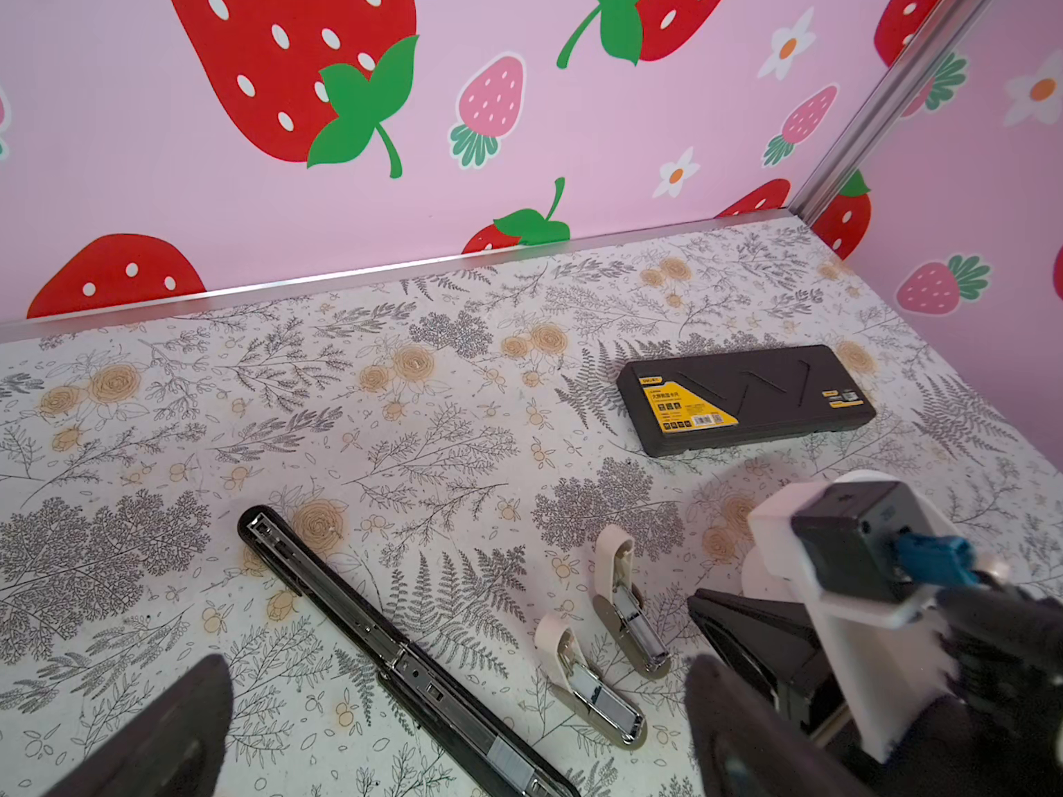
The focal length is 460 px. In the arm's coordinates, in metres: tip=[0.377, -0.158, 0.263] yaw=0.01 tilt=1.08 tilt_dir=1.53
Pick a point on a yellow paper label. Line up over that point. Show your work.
Yellow paper label: pixel (682, 412)
Where the gripper would land: (421, 738)
Error right in the image ≈ 0.231 m
Error up in the image ≈ 0.235 m
Image right, in the arm's axes = (cos(yaw), sin(yaw)) = (cos(0.01), sin(0.01)) = (1.000, 0.010)
Image up, in the arm's axes = (-sin(yaw), cos(yaw)) = (-0.010, 1.000)
Move = error right × image right + error up × image up = 0.231 × (1.000, 0.010) + 0.235 × (-0.010, 1.000) = (0.229, 0.237) m
Goal = tip + move = (0.377, -0.158) + (0.229, 0.237) = (0.606, 0.079) m
Distance to move = √(0.229² + 0.237²) = 0.330 m
Already lined up (within 0.02 m)? 0.330 ≥ 0.02, so no
